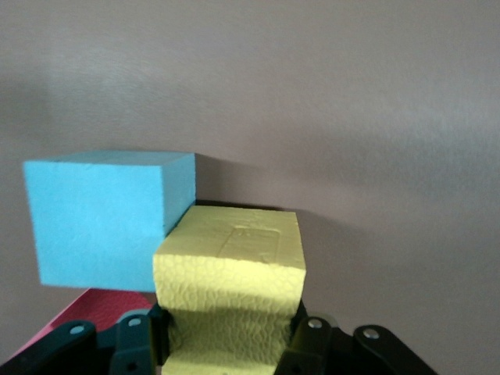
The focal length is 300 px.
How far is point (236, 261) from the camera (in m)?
0.112
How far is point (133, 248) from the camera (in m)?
0.133
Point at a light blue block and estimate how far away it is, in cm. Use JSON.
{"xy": [105, 207], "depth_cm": 13.0}
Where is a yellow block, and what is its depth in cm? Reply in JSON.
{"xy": [230, 266], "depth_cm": 11.3}
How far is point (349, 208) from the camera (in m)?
0.182
